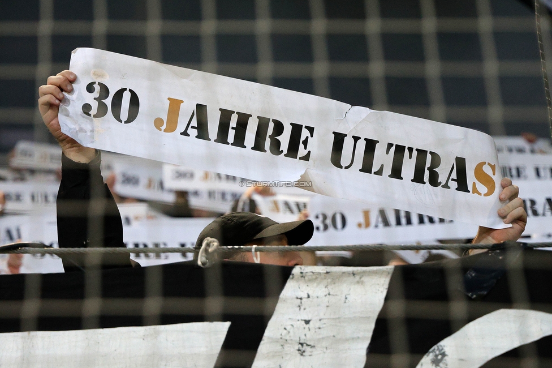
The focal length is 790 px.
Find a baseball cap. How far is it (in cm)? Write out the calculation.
Pixel: (254, 229)
Edges: (203, 229), (314, 229)
Size in the image = 314 - 203 = 111 px
Actual size: about 26.0 cm
Depth = focal length * actual size / size in the image = 790 * 26.0 / 111 = 185.0 cm
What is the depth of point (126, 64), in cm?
161.4
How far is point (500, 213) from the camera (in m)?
1.617
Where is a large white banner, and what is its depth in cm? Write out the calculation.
Pixel: (280, 136)
Edges: (73, 92), (497, 184)
Size in the image = sqrt((497 - 73)^2 + (184 - 92)^2) = 434 px
Actual size: about 89.4 cm
Depth = focal length * actual size / size in the image = 790 * 89.4 / 434 = 162.7 cm
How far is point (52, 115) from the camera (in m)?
1.588
